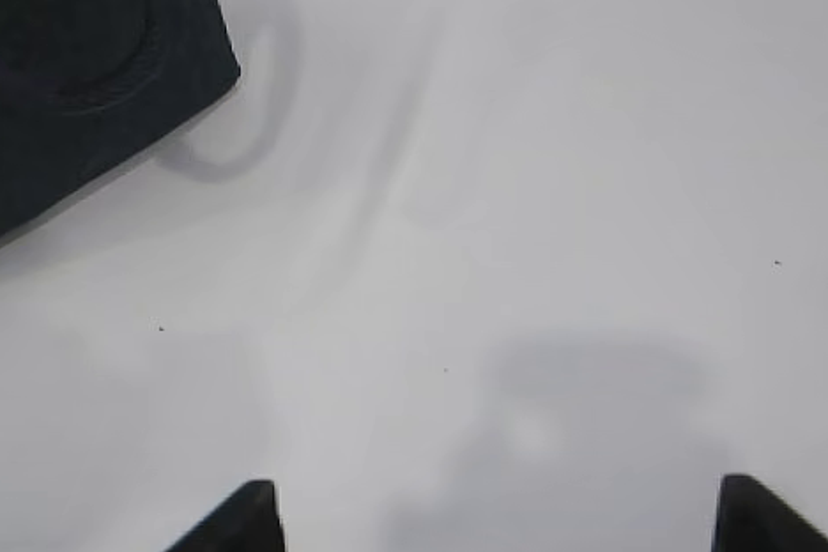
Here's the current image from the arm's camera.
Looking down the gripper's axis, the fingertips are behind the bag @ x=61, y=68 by 0.267 meters.
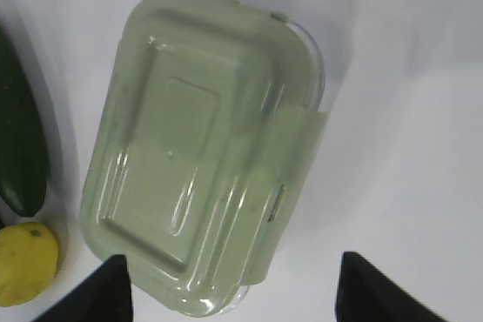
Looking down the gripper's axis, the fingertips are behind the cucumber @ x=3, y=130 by 0.183 meters.
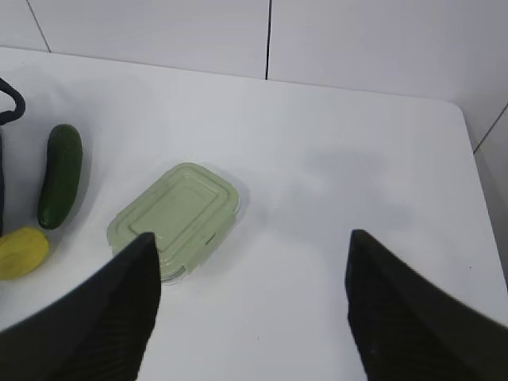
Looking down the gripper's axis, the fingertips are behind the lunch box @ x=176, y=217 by 0.276 meters.
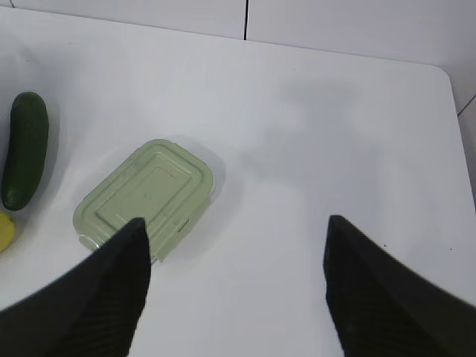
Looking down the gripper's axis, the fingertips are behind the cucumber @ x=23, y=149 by 0.312 meters.
